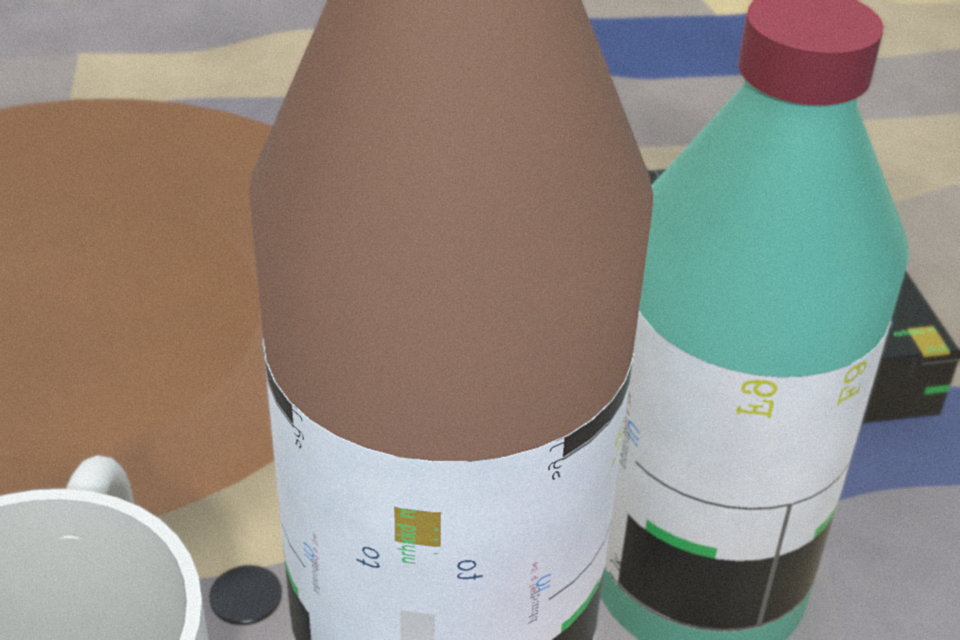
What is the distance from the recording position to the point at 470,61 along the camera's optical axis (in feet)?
0.71

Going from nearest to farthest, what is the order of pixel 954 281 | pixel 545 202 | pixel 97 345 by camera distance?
pixel 545 202
pixel 97 345
pixel 954 281

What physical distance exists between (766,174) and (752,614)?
140mm

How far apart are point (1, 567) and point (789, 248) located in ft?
0.67

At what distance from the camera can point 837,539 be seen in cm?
43.8

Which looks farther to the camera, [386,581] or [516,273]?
[386,581]

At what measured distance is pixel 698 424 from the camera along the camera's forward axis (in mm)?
343

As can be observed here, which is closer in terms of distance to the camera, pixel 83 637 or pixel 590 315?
pixel 590 315

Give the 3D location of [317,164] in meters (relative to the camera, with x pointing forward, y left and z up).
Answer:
(0.231, 0.027, 0.026)

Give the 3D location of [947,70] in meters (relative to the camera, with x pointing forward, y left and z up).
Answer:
(0.671, -0.230, 0.123)

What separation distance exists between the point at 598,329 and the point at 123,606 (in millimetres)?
165

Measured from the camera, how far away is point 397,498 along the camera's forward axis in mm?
260

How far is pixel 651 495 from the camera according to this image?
0.37 metres

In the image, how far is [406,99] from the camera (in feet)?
0.72

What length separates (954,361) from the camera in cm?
46.5

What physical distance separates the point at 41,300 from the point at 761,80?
12.26 inches

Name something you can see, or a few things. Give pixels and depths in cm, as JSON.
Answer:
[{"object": "coin", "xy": [245, 595], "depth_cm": 41.2}]

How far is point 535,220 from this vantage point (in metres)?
0.23
